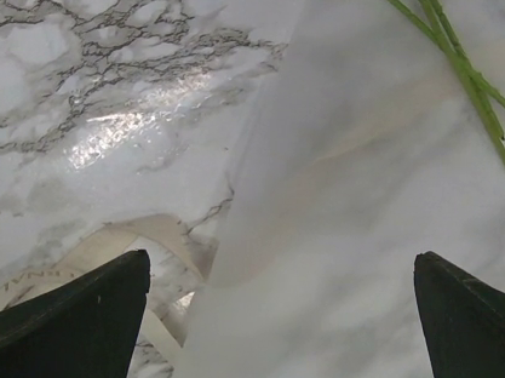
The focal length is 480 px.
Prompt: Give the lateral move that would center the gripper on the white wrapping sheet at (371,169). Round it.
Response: 6cm to the right

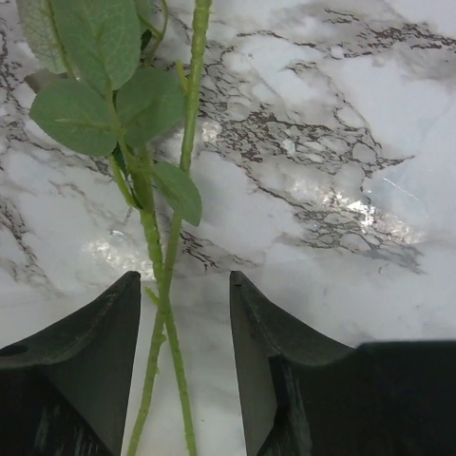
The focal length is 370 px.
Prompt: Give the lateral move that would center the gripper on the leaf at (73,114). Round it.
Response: 4cm to the left

